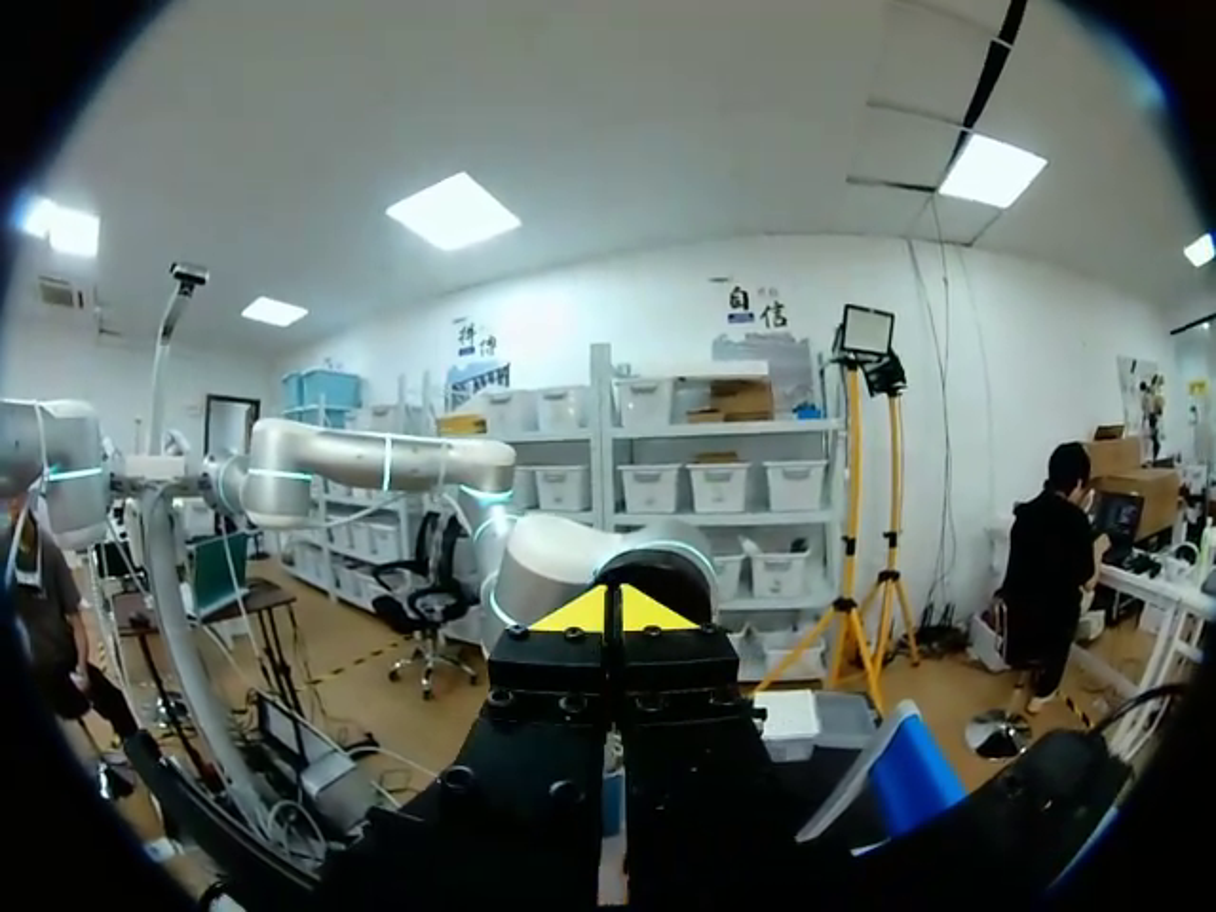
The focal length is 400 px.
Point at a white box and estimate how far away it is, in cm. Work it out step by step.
Position in the image: (652, 485)
Edges: (624, 490), (678, 488)
Apparent size = √((678 - 624)² + (490 - 488)²) = 54 px
True size ≈ 25.1 cm
Distance = focal length × true size / apparent size = 400 × 25.1 / 54 = 185.9 cm
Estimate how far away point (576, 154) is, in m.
1.54
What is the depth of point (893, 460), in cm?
159.4
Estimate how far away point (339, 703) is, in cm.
134.0
